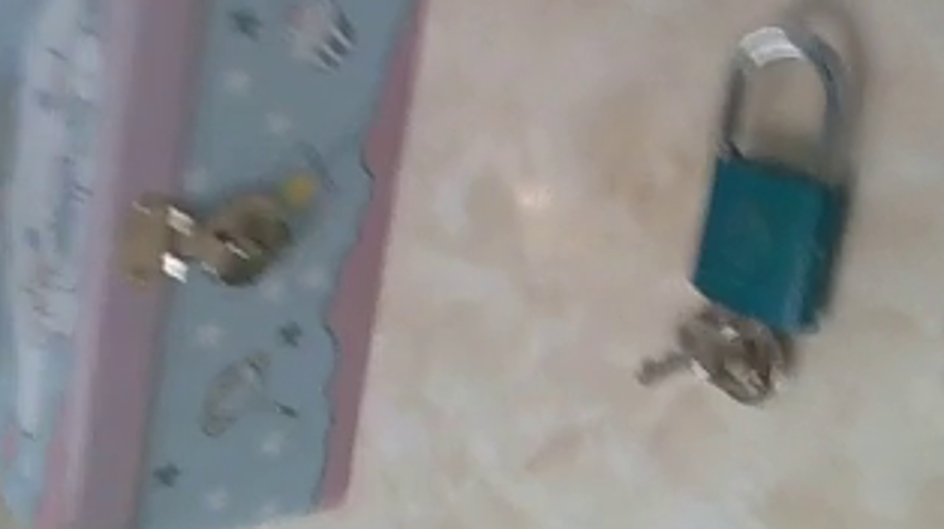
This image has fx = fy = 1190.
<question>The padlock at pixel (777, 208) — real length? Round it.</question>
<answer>5 centimeters.</answer>
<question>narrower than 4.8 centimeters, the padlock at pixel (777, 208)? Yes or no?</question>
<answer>Yes.</answer>
